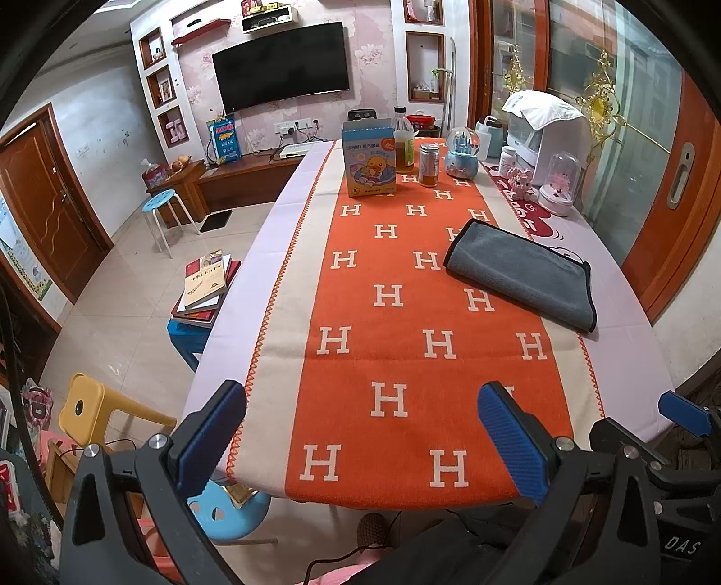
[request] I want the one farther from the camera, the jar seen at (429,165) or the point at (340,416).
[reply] The jar seen at (429,165)
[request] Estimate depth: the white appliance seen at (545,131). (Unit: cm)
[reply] 52.3 centimetres
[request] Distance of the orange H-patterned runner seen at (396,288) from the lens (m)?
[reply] 0.454 metres
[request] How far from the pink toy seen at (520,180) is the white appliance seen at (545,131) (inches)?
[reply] 7.3 inches
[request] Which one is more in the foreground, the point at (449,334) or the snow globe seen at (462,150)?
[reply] The point at (449,334)
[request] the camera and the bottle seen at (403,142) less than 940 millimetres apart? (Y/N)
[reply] Y
